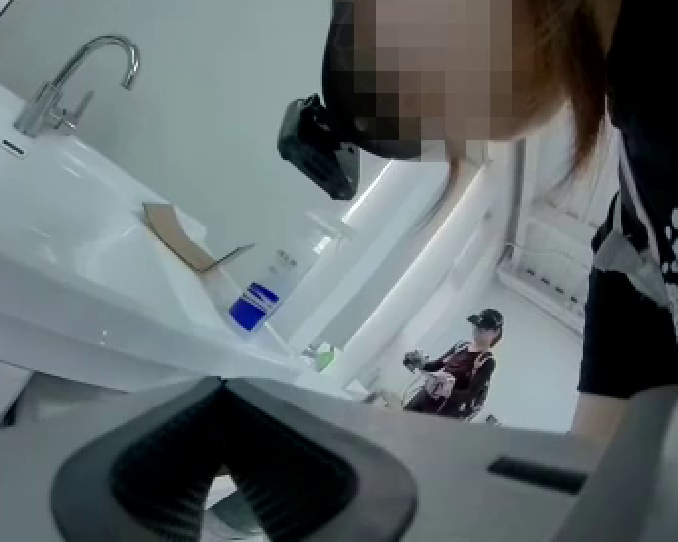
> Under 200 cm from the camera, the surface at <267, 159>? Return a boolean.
true
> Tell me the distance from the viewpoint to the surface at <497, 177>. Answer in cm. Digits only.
271.2
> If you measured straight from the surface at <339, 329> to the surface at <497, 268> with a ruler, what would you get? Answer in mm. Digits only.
2991
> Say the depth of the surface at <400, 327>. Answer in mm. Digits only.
2851
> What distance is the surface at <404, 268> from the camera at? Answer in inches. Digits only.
96.4
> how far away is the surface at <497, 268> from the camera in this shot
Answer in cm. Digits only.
425.8
